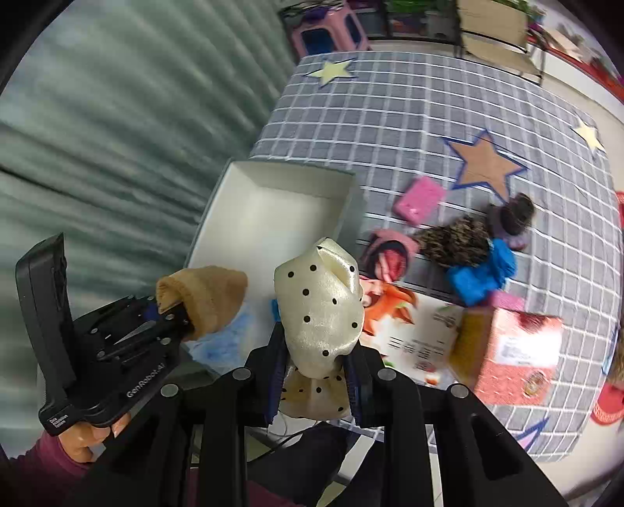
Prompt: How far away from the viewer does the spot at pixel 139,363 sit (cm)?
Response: 11 cm

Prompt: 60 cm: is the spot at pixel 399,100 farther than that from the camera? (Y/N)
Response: N

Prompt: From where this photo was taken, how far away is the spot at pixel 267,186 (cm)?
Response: 40 cm

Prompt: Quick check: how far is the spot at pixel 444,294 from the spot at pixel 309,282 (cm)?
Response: 25 cm

